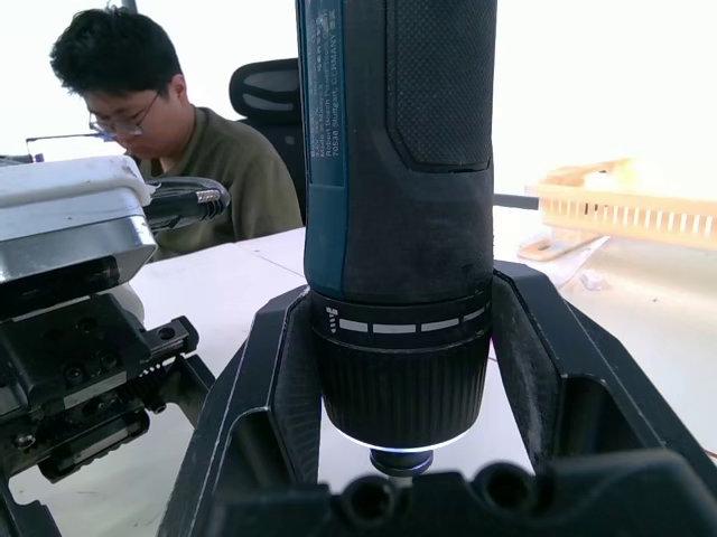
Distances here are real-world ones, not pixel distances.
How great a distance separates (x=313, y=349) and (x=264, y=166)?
96.1 cm

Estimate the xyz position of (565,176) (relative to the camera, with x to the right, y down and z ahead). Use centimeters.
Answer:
(25.4, -11.1, 53.1)

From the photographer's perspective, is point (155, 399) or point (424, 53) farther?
point (155, 399)

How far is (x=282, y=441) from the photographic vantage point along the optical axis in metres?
0.063

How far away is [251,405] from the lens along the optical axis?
6.1 centimetres

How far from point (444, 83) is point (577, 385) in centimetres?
4.9

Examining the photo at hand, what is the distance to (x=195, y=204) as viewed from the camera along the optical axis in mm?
122

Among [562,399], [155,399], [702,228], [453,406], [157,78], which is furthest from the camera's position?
[157,78]

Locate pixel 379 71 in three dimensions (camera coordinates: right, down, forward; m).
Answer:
(0.003, -0.031, 0.068)

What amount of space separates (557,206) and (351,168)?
0.454 metres

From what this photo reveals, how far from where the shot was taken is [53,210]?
8.6 cm

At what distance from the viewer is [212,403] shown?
6.4 centimetres

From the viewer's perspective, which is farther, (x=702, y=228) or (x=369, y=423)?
(x=702, y=228)

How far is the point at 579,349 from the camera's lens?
0.207 feet

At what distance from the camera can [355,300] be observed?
0.258 feet

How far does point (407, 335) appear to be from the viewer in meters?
0.078

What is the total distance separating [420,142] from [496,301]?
0.035m

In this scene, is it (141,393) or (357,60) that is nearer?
(357,60)

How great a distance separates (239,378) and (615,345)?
0.057m

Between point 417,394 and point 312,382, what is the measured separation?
0.020 m

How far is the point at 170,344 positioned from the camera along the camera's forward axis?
0.152 meters

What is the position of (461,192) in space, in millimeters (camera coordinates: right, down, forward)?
(17, -12, 74)

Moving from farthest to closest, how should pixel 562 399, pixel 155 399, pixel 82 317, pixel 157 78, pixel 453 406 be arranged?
pixel 157 78 → pixel 155 399 → pixel 82 317 → pixel 453 406 → pixel 562 399
